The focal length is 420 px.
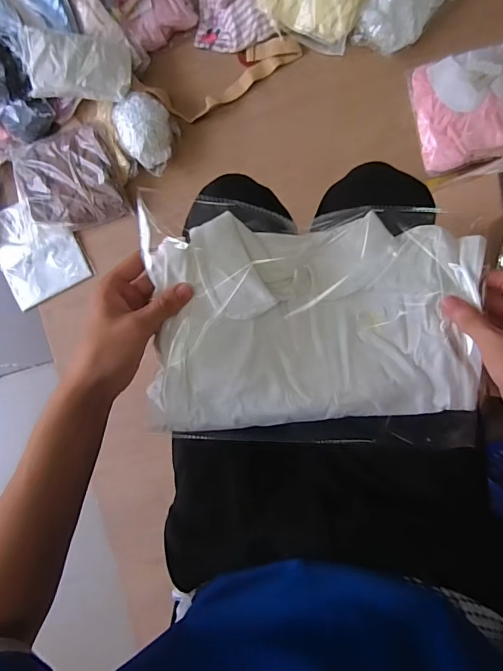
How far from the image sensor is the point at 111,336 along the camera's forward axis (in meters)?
0.343

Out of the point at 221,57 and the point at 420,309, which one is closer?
the point at 420,309

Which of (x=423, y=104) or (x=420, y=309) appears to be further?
(x=423, y=104)

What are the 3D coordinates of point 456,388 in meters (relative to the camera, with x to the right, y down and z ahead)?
(0.190, 0.050, 0.395)

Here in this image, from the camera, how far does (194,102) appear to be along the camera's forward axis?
1.023 m

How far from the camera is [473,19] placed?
3.138ft

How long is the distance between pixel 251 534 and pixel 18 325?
1029 mm

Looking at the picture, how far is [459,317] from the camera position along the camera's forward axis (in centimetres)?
36.9

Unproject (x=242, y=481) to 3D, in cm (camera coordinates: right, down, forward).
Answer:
(-0.8, 14.2, 41.5)

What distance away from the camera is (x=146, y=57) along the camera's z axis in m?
1.016

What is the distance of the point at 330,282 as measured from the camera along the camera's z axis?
405 millimetres

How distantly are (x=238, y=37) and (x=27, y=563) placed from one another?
1.116 m

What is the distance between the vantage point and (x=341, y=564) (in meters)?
0.382

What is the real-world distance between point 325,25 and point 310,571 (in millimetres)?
1078

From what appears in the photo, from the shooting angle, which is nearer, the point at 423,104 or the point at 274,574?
the point at 274,574

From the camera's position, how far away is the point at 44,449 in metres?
0.354

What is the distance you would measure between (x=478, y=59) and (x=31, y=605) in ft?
3.989

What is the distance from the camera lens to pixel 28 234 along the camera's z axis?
1.093 metres

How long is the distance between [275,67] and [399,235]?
0.823 meters

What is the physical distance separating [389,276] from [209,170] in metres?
0.752

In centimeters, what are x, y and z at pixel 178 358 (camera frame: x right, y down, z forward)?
(-6.6, 2.1, 38.2)
